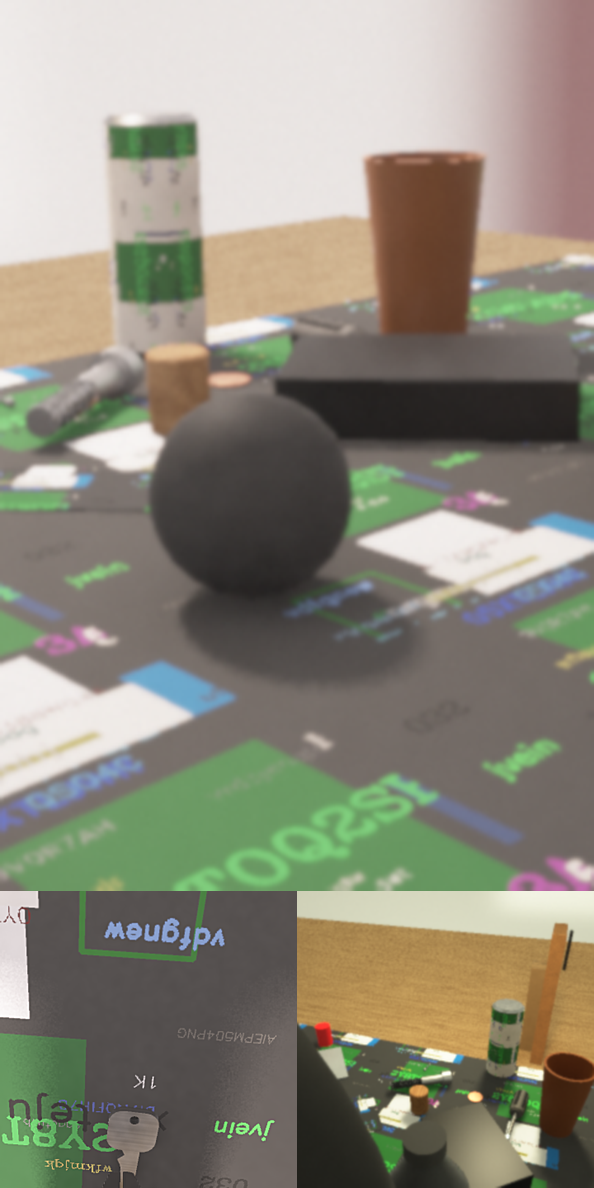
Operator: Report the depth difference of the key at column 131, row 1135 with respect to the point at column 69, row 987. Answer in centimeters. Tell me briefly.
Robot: Estimated 2.6 cm.
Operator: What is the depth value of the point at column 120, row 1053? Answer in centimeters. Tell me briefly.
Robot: Its depth is about 13.8 cm.
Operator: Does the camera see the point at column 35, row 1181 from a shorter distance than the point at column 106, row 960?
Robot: no
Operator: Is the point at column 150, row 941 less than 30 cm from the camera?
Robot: yes
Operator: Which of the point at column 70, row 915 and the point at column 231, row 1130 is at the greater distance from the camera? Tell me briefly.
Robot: The point at column 231, row 1130 is further.
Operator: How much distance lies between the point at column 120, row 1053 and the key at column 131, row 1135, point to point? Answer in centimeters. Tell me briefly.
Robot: roughly 3.6 cm
